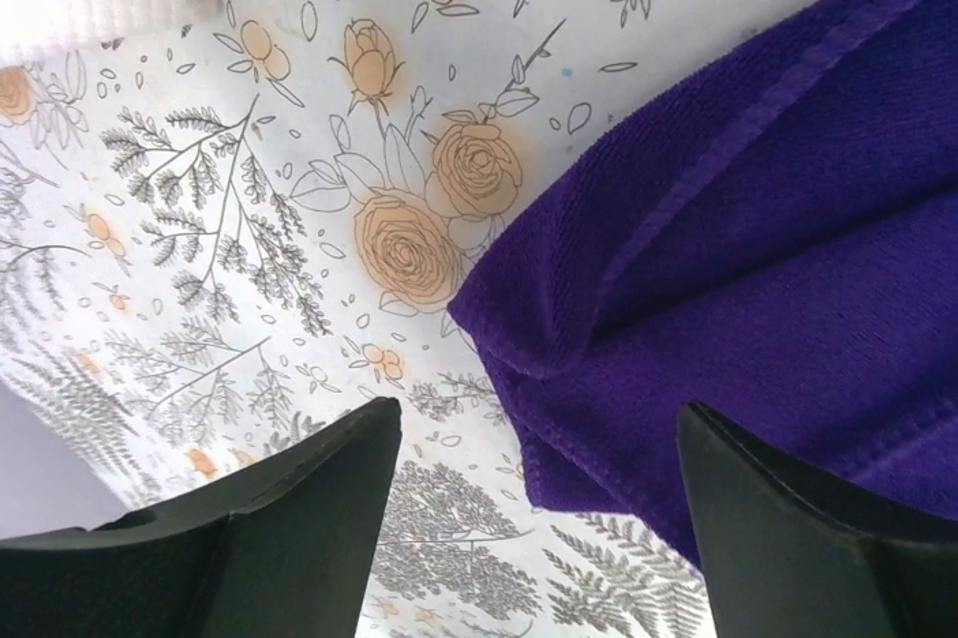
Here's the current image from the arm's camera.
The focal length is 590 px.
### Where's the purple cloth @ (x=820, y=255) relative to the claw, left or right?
right

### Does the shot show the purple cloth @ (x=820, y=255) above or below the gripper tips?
above

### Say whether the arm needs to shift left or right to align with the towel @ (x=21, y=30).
left

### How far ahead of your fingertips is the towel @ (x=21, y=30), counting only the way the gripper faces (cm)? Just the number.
7.6

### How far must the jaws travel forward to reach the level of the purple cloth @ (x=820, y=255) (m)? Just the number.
0.016

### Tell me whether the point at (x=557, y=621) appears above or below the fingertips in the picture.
below

